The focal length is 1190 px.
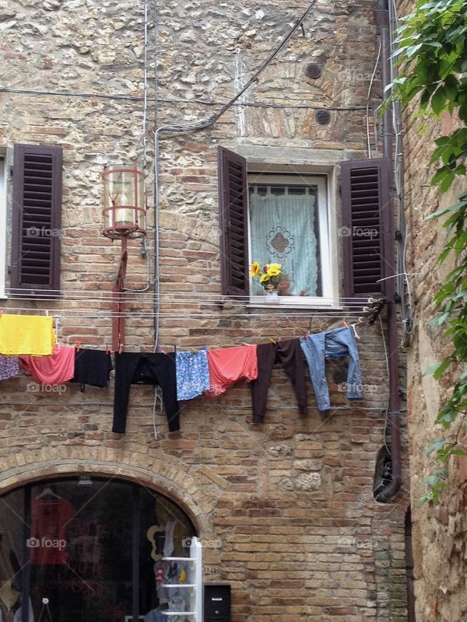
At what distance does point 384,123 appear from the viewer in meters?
10.4

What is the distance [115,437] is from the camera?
9.49 m

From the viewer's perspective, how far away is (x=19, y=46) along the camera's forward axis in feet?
32.9

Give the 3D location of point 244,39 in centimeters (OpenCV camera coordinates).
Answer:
(10, -238, 1046)

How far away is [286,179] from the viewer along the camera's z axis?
34.6 ft

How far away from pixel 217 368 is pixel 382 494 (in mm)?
1720

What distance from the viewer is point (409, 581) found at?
380 inches

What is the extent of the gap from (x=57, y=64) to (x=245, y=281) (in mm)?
2434

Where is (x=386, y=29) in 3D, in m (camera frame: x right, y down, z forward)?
(1.34, -2.47, 10.53)

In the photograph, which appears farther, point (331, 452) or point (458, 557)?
point (331, 452)

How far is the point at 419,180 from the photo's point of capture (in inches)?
279

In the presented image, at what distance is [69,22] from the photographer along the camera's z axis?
10162 millimetres

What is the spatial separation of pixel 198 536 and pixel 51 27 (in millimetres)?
4467

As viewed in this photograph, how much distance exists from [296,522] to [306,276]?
7.09ft

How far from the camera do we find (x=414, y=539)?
689cm

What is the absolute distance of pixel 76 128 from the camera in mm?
9984

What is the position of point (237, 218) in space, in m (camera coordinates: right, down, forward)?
(0.04, -0.79, 10.09)

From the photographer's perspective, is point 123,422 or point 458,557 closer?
point 458,557

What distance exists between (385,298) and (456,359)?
4724mm

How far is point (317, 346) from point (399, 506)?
1484 mm
